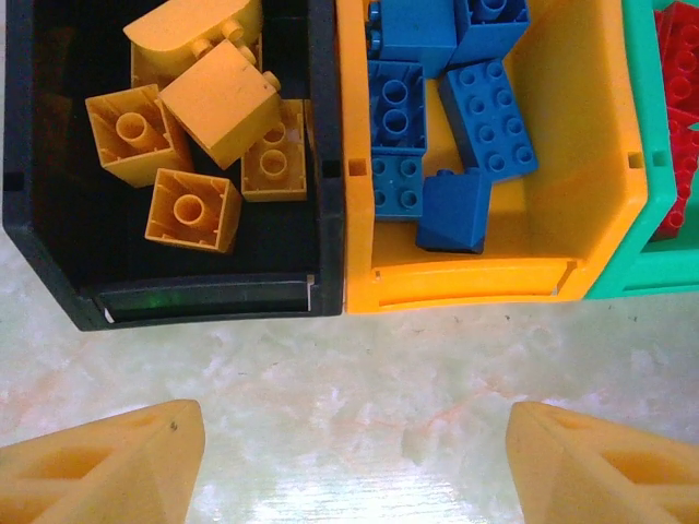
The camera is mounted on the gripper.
### dist the green bin at (644, 273) to the orange bin at (470, 278)? Roughly is fine. Write numbers in words.
Eighty-nine millimetres

### Out of point (564, 456) and the black bin at (66, 295), which one is the farther away?
The black bin at (66, 295)

### Estimate how far from the lens the orange bin at (470, 278) is. Roughly is fine. Write numbers in words.
One hundred ninety-nine millimetres

### I need the actual distance from the black bin at (66, 295) to point (353, 167), not the on-screen one. Roughly is fine. Write numbers in words.
One hundred twenty-eight millimetres

### what is distance of point (316, 416) to the camera
Roughly is fine. Write numbers in words.
Two hundred twenty-eight millimetres

### What's the range from the camera to point (312, 306)? Roughly is fine. Write numbers in words.
One hundred ninety-seven millimetres

